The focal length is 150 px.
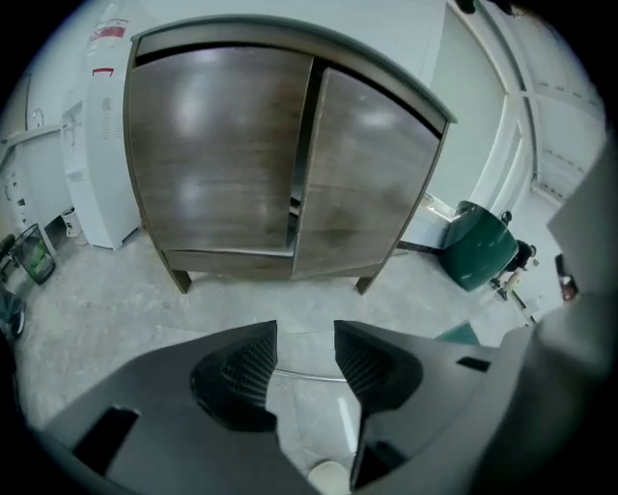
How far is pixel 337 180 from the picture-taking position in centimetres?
26.6

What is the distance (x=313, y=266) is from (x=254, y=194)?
235 mm

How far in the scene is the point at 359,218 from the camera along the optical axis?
348 mm

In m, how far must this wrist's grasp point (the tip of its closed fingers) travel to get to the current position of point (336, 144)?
0.264

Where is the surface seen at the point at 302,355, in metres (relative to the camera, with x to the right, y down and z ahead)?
(-0.022, 0.338, 0.406)

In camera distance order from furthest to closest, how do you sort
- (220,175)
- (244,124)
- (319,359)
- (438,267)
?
(438,267) → (319,359) → (220,175) → (244,124)

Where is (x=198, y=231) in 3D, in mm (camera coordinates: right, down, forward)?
(-282, -45, 318)

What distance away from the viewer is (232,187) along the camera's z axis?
0.913 ft

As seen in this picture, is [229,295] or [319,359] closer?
[319,359]

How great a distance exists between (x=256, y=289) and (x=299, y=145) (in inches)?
20.02

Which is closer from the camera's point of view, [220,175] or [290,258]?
[220,175]

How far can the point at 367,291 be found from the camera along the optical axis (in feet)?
2.289

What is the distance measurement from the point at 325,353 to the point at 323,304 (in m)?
0.195

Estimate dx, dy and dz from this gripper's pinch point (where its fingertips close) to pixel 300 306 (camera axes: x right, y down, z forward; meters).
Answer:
(-0.042, 0.170, 0.434)

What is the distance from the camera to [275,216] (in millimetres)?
346

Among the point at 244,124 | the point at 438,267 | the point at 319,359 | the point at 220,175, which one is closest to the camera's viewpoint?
the point at 244,124

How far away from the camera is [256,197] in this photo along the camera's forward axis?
1.005 feet

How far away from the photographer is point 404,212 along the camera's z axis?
398 millimetres

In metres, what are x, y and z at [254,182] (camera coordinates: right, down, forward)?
(-0.117, -0.143, 0.284)

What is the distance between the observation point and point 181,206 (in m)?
0.269

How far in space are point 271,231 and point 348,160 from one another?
244 mm

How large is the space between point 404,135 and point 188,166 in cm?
46.5

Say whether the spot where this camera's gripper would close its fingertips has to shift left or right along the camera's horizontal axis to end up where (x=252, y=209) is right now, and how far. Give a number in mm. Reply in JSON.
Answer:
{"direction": "left", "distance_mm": 141}

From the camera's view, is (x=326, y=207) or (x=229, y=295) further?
(x=229, y=295)

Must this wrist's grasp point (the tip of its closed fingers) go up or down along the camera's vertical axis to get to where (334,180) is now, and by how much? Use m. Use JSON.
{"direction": "up", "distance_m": 0.187}

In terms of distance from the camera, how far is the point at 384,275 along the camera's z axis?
2.792 ft

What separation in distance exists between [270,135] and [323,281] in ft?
1.931
